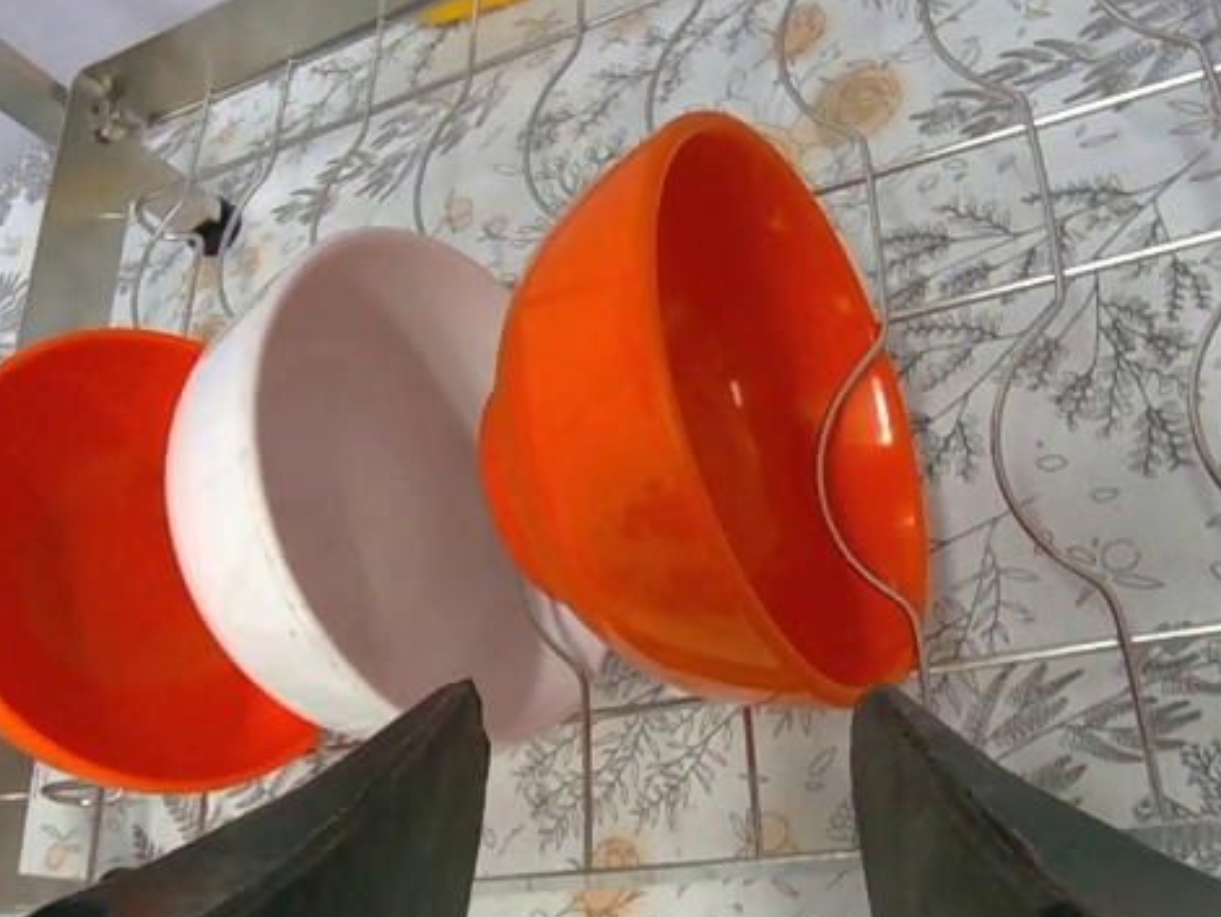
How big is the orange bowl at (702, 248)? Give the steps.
True size ≈ 9.4 cm
Opposite edges: (648, 142), (715, 694)
Apparent size = √((715 - 648)² + (694 - 142)²) = 556 px
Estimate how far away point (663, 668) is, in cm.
19.4
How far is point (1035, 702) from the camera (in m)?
0.26
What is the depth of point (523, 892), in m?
0.30
